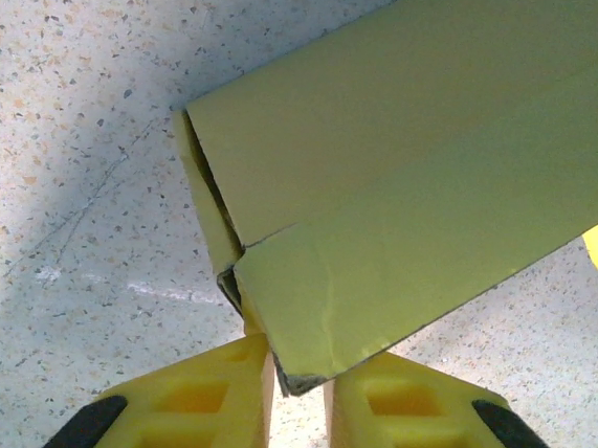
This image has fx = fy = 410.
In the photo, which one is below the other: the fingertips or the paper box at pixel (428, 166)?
The fingertips.

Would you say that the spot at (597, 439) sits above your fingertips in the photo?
No.

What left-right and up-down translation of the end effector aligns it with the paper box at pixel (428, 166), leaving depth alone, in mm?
27 millimetres right, then 41 millimetres up.

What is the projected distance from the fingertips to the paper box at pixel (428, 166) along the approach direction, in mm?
14 millimetres.

